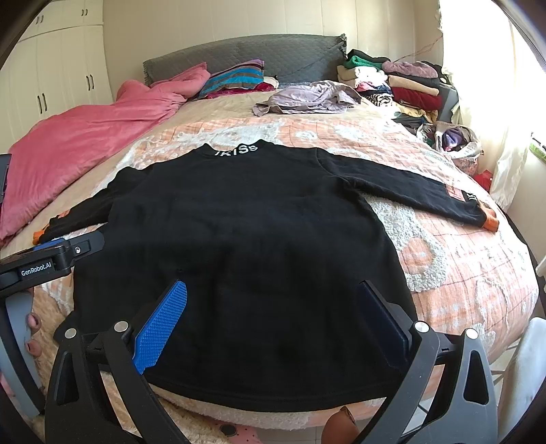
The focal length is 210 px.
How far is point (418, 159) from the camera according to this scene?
40.3cm

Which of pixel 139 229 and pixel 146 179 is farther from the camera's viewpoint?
pixel 146 179

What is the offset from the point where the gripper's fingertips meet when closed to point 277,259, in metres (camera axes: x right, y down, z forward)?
(0.004, -0.002, 0.071)

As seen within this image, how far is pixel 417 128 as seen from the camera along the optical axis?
1.254 meters

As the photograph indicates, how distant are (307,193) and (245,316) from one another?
0.187 metres

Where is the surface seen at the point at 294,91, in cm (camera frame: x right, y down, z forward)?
(10.2, -59.1, 79.6)

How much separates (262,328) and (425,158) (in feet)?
1.762

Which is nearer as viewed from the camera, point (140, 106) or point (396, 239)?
point (396, 239)

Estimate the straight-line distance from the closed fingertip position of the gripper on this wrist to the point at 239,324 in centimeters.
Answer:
7.1

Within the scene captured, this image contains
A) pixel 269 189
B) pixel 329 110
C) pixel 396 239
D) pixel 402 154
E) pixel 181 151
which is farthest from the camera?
pixel 329 110

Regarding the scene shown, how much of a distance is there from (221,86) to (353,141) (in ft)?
5.009

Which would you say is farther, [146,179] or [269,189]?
[146,179]

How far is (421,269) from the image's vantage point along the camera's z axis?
18.9cm

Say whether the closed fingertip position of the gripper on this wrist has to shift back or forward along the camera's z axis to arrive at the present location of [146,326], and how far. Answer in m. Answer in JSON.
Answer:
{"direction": "back", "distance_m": 0.063}

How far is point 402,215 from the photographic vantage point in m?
0.250

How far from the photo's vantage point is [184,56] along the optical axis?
5.029 ft

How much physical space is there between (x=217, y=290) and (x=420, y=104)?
1.936 metres

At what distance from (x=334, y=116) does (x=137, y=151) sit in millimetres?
747

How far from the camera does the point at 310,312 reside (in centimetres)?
17.0

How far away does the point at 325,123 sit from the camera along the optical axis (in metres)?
0.588

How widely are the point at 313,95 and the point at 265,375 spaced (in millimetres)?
979

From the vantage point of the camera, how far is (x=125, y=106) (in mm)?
742

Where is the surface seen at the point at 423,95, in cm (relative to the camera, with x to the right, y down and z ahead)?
(124.6, -105.9, 112.7)

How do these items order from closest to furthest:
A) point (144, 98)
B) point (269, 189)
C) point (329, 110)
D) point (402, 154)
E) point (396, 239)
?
point (396, 239) < point (269, 189) < point (402, 154) < point (329, 110) < point (144, 98)

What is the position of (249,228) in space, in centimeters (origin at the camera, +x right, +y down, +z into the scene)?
(-2.4, 0.5, 23.4)

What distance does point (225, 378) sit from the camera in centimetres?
13.4

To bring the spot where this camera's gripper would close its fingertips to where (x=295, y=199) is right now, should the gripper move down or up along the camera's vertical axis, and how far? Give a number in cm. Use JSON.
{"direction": "up", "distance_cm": 7.0}
